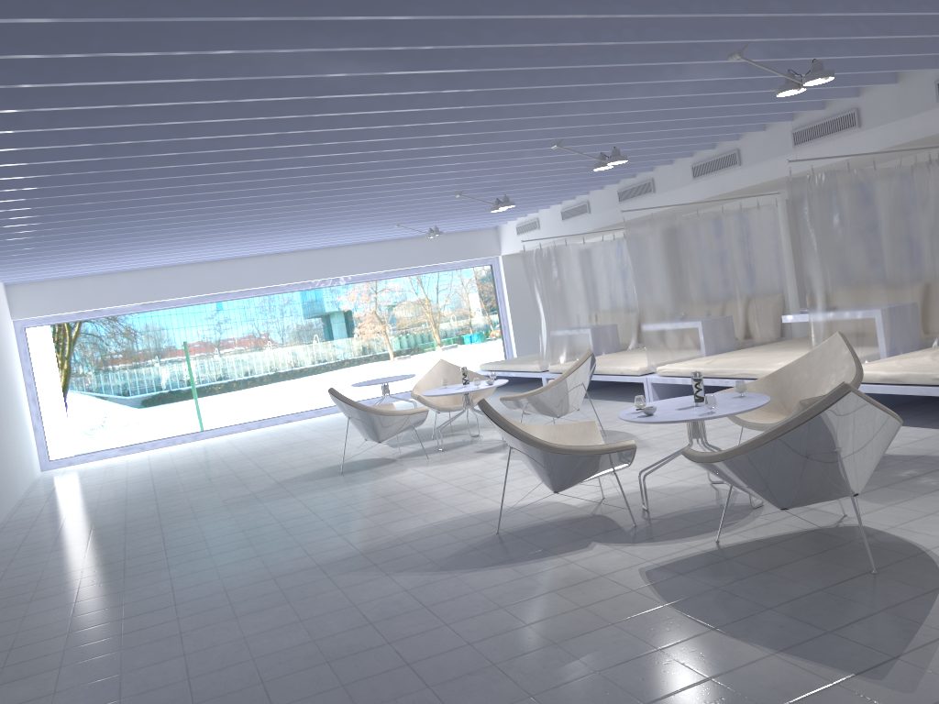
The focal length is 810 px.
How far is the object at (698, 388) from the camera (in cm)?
452.4
